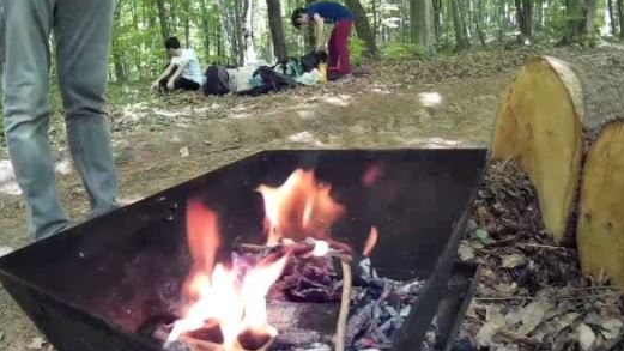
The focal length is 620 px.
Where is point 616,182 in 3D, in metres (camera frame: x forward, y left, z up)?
(2.28, -1.12, -0.03)

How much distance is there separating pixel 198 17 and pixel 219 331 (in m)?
19.4

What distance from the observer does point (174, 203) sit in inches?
84.9

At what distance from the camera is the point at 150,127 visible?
241 inches

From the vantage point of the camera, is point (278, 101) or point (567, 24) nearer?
point (278, 101)

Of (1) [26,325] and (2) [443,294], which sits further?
(1) [26,325]

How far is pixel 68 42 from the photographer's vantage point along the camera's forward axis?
250 cm

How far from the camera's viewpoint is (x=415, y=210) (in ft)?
8.11

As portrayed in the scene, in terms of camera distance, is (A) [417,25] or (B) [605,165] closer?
(B) [605,165]

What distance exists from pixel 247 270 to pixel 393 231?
2.24ft

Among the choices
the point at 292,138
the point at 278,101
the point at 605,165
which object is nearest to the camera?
the point at 605,165

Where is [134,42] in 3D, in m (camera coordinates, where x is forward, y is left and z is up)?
(15.26, 4.33, 3.25)

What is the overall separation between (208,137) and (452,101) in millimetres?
2574

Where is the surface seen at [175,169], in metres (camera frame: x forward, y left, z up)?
(4.71, 1.02, 0.05)

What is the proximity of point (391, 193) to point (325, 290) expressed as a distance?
0.56 meters

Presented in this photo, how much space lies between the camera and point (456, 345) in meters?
2.12

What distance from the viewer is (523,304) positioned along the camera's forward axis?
2378 mm

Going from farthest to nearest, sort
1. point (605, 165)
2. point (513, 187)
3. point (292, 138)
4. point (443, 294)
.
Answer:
point (292, 138)
point (513, 187)
point (605, 165)
point (443, 294)

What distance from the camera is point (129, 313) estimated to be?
6.49ft

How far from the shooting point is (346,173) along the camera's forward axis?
2.49m

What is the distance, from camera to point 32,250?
5.51 ft

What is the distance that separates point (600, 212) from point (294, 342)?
1.32 m

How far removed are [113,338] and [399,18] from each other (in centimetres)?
2657
